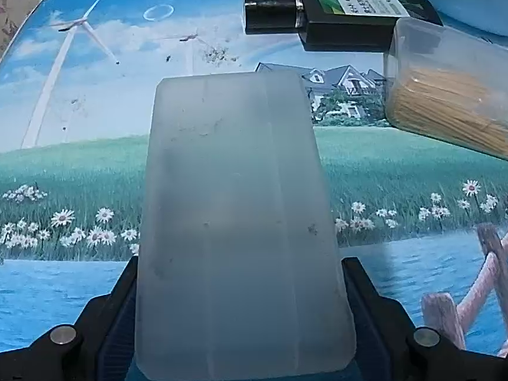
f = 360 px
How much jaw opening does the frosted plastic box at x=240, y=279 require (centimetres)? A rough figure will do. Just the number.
6
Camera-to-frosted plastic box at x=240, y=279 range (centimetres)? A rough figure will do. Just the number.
10
